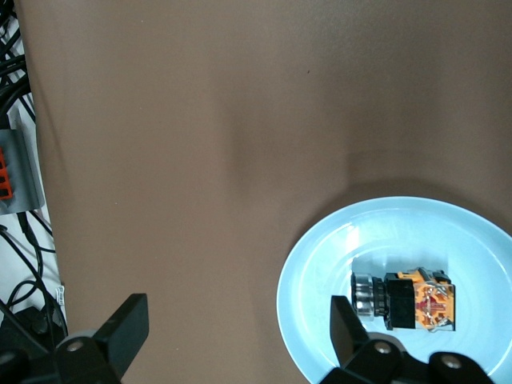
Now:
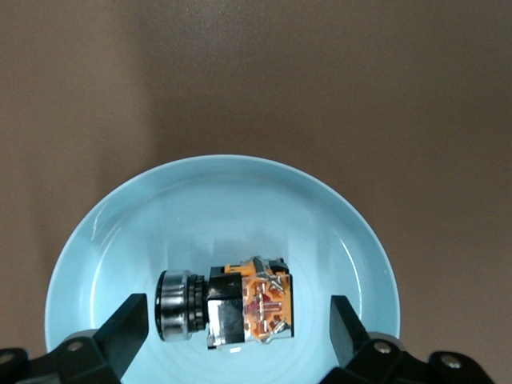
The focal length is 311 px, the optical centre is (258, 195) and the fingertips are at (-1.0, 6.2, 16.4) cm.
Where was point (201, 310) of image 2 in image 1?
[383, 303]
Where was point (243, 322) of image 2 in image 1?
[414, 314]
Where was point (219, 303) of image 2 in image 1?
[396, 299]
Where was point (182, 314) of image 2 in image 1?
[370, 304]
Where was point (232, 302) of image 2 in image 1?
[406, 300]
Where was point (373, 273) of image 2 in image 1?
out of view
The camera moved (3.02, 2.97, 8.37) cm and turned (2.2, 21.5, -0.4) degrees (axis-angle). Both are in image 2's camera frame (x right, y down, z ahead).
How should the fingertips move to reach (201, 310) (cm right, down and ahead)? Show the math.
Match in image 1: (383, 303)
Lens distortion: small
Without the rotation = (383, 303) rotated by (-2.2, -21.5, 0.4) degrees = (260, 309)
Disparity in x = 260 - 201 = 59 px
Pixels from centre = 260 - 258 = 2 px
Depth = (focal length · move right - pixels from centre · move ahead) / disparity = (311 · 3.02 - 2 · 8.37) / 59 = (939.22 - 16.74) / 59 = 922.48 / 59 = 15.6 cm
Right of the camera = (x - centre x) · depth / focal length = (201 - 258) · 15.6 / 311 = -2.9 cm
Down from the camera = (y - centre y) · depth / focal length = (310 - 195) · 15.6 / 311 = 5.8 cm
Offset = (right, down, depth) - fingertips = (-2.9, 5.8, 15.6) - (-1.0, 6.2, 16.4) = (-1.9, -0.4, -0.8) cm
Is that point where the fingertips would close? yes
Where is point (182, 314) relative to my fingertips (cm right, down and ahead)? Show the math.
Match in image 1: (370, 304)
Lens distortion: small
Without the rotation = (370, 304) rotated by (-2.2, -21.5, 0.4) degrees = (249, 311)
Disparity in x = 249 - 182 = 67 px
Pixels from centre = 249 - 258 = -9 px
Depth = (focal length · move right - pixels from centre · move ahead) / disparity = (311 · 3.02 - (-9) · 8.37) / 67 = (939.22 - (-75.33)) / 67 = 1014.55 / 67 = 15.1 cm
Right of the camera = (x - centre x) · depth / focal length = (182 - 258) · 15.1 / 311 = -3.7 cm
Down from the camera = (y - centre y) · depth / focal length = (314 - 195) · 15.1 / 311 = 5.8 cm
Offset = (right, down, depth) - fingertips = (-3.7, 5.8, 15.1) - (-1.0, 6.2, 16.4) = (-2.7, -0.4, -1.3) cm
Is that point where the fingertips would close? maybe
